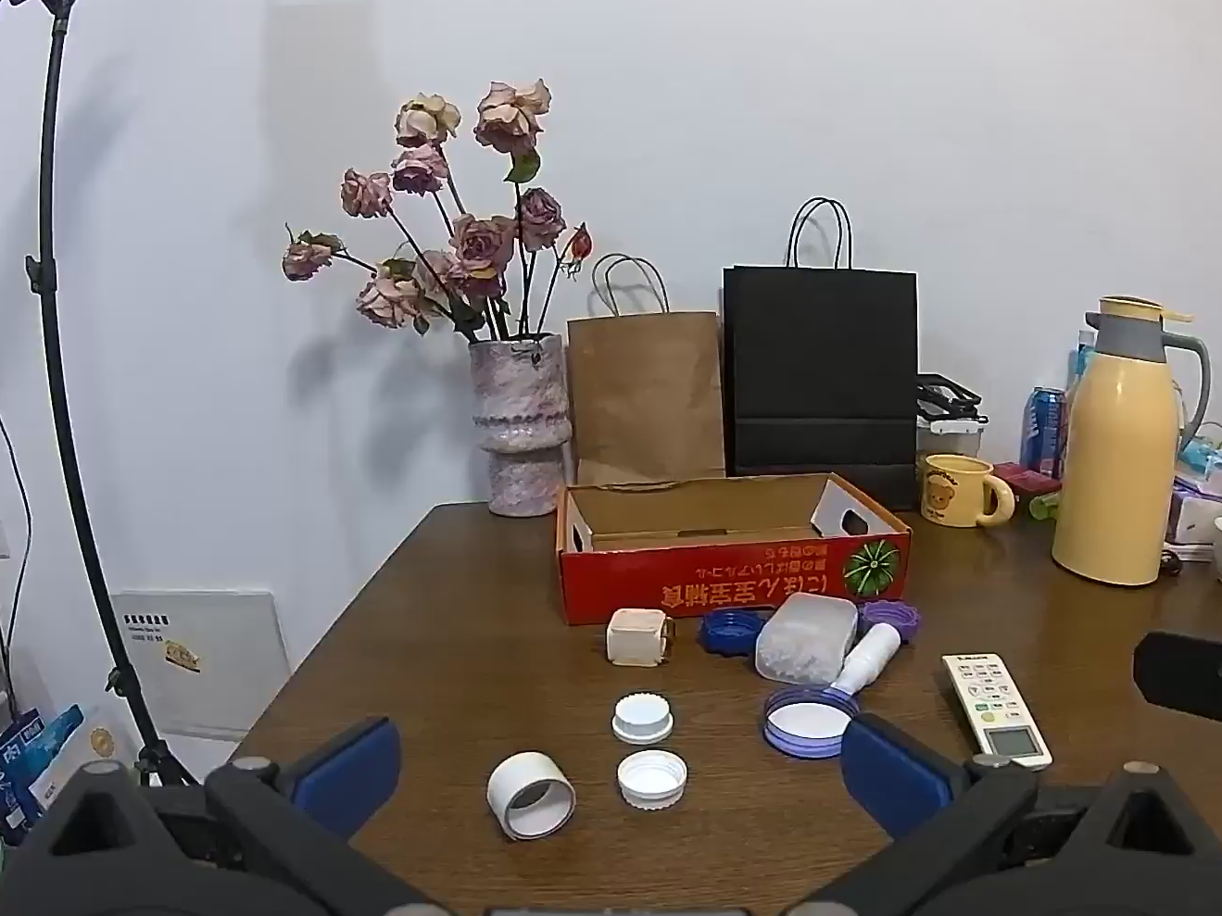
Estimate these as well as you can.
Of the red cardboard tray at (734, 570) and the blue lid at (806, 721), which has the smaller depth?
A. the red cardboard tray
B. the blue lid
B

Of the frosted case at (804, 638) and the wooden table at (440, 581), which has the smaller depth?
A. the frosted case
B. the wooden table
A

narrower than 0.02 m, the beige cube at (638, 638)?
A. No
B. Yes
A

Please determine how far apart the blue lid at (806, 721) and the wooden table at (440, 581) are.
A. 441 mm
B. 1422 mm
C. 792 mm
A

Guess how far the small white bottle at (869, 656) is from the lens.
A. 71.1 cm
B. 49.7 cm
B

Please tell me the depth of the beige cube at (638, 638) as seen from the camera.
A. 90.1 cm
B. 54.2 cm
B

